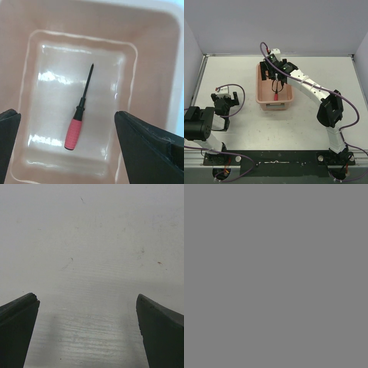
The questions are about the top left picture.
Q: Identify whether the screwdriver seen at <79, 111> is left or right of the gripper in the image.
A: Going by the photo, right.
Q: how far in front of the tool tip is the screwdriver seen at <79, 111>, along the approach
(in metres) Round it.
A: That'd be 0.09 metres.
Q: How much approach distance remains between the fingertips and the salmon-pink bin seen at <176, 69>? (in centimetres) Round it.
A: Looks like 5 centimetres.
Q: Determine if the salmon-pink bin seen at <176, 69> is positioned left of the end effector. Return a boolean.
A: false
